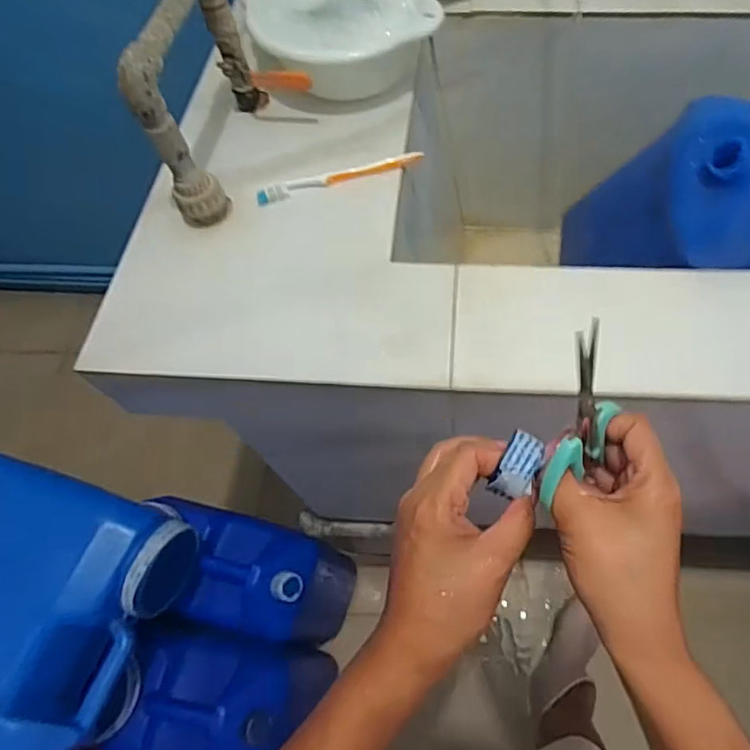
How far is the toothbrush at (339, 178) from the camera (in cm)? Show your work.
Edges: (256, 198), (423, 154)
Physical size across the line of sight ~ 18.1 cm
Apparent size = sqrt((423 - 256)**2 + (198 - 154)**2) = 173 px
Focal length ~ 570 px
Distance = focal length * physical size / apparent size = 570 * 18.1 / 173 = 59.6 cm
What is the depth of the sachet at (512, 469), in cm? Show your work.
Edges: (535, 436), (503, 497)
Physical size across the line of sight ~ 3.9 cm
Apparent size = sqrt((535 - 503)**2 + (497 - 436)**2) = 69 px
Distance = focal length * physical size / apparent size = 570 * 3.9 / 69 = 32.2 cm
